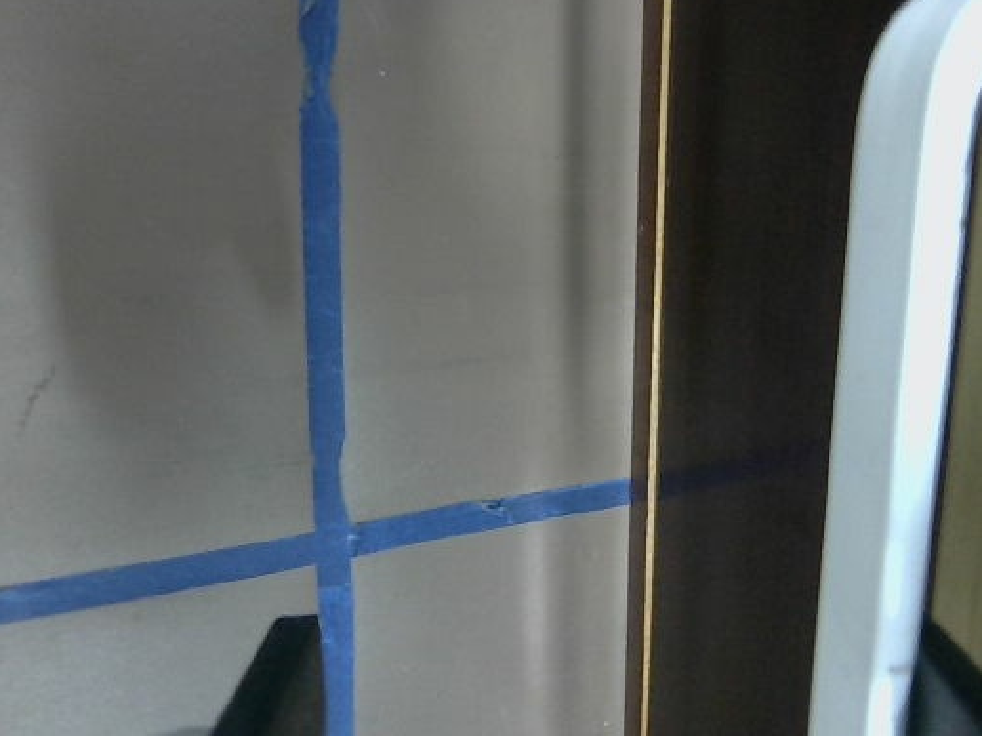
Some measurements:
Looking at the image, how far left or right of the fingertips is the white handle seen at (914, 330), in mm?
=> 47 mm to the right
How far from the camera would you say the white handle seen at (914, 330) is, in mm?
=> 133 mm
